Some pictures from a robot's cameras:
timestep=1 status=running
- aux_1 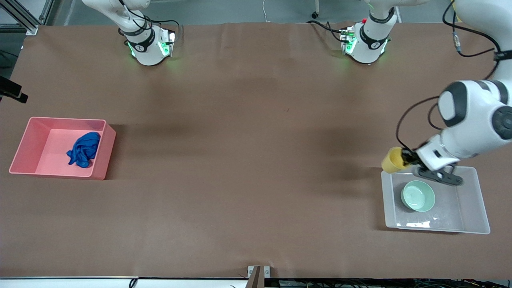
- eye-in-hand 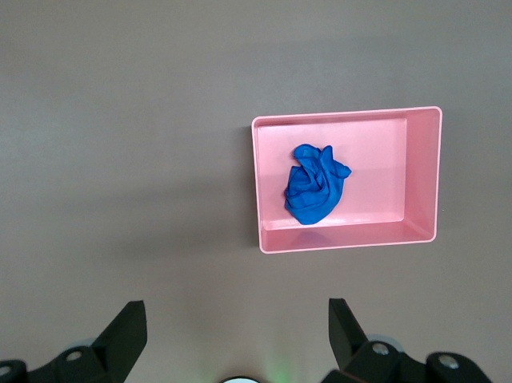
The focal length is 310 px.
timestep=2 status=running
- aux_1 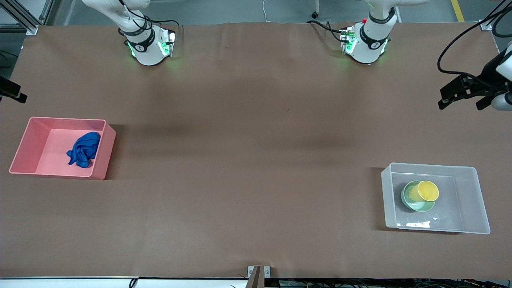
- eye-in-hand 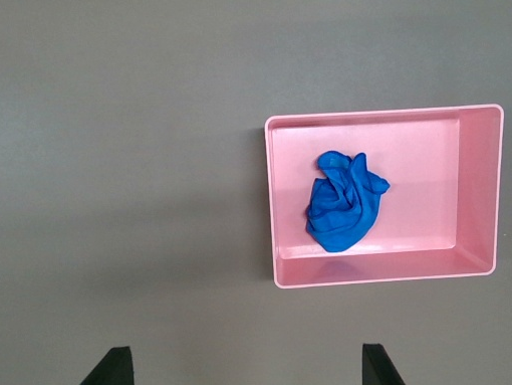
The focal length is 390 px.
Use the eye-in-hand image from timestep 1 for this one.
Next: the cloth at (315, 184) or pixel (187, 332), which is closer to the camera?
the cloth at (315, 184)
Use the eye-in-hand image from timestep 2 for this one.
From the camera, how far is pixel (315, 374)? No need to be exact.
about 67 cm
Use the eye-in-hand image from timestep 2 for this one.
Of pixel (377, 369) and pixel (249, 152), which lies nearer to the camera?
pixel (377, 369)
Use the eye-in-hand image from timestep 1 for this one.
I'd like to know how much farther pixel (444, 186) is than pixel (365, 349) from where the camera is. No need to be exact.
about 52 cm
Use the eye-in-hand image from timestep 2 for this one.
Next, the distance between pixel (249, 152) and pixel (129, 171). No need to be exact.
about 19 cm
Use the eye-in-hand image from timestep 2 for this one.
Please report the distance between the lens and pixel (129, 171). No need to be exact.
about 62 cm
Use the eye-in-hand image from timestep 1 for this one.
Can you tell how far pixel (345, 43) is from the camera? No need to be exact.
about 57 cm
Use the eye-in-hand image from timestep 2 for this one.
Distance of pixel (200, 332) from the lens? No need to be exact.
about 66 cm
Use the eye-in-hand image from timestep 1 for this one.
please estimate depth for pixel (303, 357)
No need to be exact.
about 71 cm
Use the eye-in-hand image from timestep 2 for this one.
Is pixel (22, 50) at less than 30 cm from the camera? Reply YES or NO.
NO
